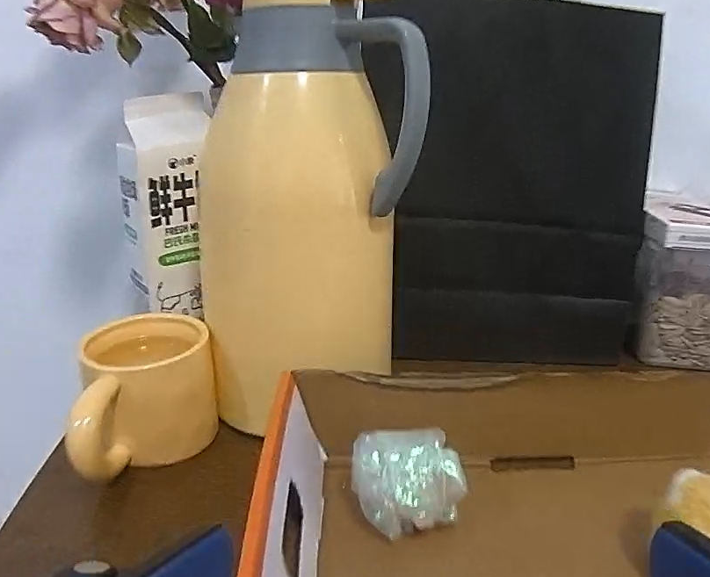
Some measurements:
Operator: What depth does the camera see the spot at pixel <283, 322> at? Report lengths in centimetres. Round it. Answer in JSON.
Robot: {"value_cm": 43}
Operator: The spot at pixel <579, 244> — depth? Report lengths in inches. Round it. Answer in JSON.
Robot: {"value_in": 22}
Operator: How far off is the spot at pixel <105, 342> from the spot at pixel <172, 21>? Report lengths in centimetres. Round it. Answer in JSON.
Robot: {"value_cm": 27}
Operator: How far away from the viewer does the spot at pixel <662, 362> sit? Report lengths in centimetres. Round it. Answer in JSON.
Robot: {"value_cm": 57}
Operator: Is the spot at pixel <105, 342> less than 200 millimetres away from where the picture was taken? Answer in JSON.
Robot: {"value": false}
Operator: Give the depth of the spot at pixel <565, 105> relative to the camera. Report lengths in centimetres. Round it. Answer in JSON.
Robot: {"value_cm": 52}
